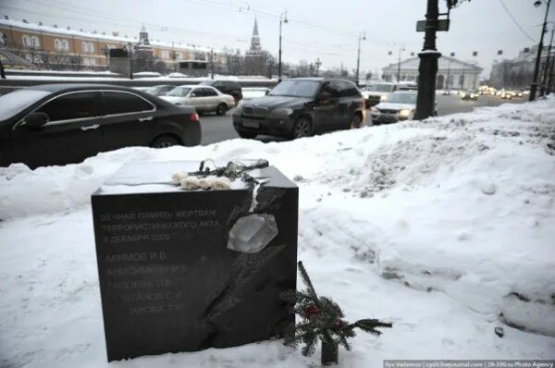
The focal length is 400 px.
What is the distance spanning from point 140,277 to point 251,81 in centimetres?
4800

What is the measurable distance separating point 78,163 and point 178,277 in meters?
4.50

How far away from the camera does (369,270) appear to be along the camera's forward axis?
348 cm

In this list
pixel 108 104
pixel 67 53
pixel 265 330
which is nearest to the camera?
pixel 265 330

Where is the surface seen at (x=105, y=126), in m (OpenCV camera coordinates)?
(-2.76, -0.93, 6.37)

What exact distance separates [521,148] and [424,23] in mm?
5982

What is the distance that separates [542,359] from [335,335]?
52.4 inches

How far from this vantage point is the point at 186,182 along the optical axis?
2387 mm

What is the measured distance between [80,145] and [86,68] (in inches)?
2358

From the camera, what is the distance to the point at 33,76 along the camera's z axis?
102ft

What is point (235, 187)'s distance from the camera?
95.7 inches

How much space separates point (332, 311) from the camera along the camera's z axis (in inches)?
94.7

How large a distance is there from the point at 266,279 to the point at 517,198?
274 centimetres

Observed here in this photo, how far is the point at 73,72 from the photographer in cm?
4162

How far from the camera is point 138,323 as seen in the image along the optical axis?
2418mm

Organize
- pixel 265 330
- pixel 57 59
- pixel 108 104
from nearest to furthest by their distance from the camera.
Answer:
pixel 265 330 → pixel 108 104 → pixel 57 59

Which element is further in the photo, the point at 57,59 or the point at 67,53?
the point at 67,53

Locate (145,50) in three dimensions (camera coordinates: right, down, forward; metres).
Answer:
(-24.59, -24.93, 73.75)

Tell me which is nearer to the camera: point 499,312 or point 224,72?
point 499,312

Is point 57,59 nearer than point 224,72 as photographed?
Yes

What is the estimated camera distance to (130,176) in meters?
2.67

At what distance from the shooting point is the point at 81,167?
5.43 m

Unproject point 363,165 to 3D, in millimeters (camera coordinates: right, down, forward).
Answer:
(1238, -271, 5660)
